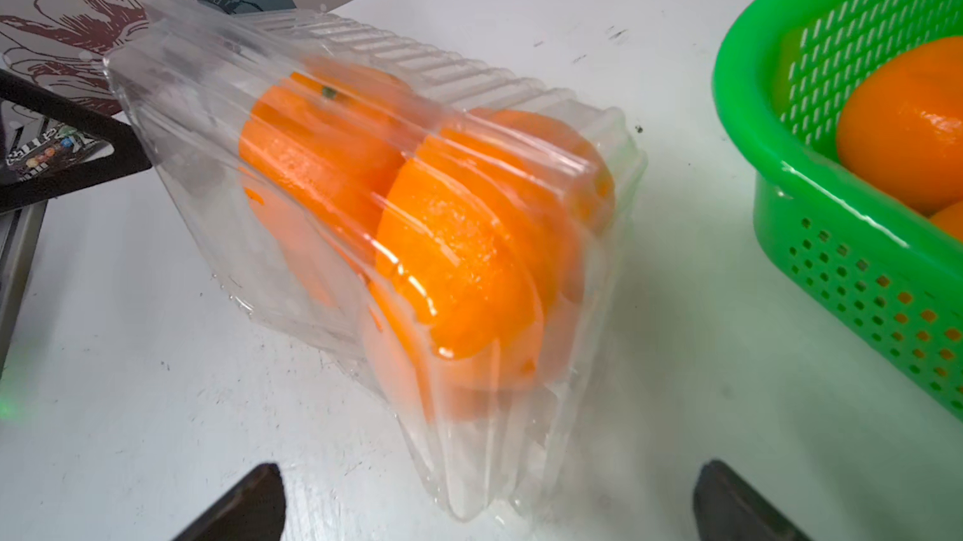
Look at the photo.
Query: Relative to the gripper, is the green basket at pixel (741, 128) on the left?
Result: No
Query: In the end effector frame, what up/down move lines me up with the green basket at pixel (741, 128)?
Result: 5.4 cm up
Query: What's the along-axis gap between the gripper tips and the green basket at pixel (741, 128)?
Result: 8.4 cm
